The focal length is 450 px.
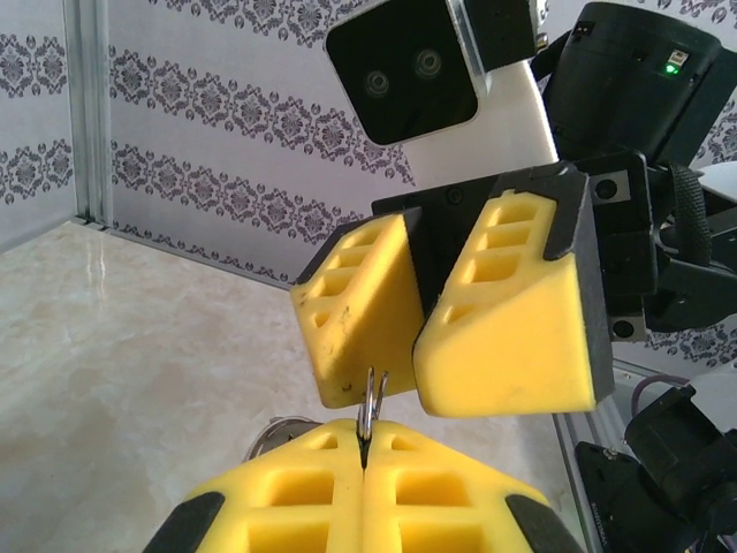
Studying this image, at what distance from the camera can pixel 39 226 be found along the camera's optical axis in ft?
2.11

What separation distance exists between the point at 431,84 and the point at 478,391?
0.318 feet

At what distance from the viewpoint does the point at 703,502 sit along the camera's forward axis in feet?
1.09

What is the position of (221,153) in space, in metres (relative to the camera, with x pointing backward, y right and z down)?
(-0.661, -0.203, -0.185)

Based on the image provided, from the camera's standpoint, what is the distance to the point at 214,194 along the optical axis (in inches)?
27.24

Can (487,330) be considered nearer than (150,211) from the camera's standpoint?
Yes

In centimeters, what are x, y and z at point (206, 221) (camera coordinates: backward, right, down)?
(-71.5, -24.4, -9.2)

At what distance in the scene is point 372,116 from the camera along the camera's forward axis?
0.501 ft

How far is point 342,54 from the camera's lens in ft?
0.47

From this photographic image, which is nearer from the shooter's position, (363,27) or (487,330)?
(487,330)

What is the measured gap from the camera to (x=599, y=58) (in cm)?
17.6

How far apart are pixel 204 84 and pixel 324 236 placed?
10.55 inches

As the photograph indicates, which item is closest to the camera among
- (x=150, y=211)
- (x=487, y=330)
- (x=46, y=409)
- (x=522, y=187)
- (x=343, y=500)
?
(x=343, y=500)

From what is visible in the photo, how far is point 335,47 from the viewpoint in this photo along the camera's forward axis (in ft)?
0.47

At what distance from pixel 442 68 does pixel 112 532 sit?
0.36 meters

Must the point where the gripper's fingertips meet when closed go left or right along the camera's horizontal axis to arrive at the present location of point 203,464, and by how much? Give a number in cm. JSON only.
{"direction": "left", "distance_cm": 13.3}

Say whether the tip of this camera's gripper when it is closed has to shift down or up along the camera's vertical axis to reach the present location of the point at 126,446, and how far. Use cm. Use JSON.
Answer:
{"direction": "down", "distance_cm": 10.4}

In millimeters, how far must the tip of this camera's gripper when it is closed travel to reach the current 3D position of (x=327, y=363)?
19

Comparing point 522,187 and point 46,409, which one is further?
point 46,409

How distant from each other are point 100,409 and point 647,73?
452 millimetres

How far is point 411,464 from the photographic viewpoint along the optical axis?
0.07m

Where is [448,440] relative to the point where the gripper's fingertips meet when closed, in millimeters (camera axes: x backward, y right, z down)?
(-372, 90, 131)

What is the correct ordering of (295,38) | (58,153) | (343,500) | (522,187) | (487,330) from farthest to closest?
(58,153), (295,38), (522,187), (487,330), (343,500)

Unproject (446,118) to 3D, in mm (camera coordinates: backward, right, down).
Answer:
(-145, 27, -52)

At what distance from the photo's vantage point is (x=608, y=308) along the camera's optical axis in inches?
5.76

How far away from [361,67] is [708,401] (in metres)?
0.38

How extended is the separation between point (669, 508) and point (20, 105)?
81.7 cm
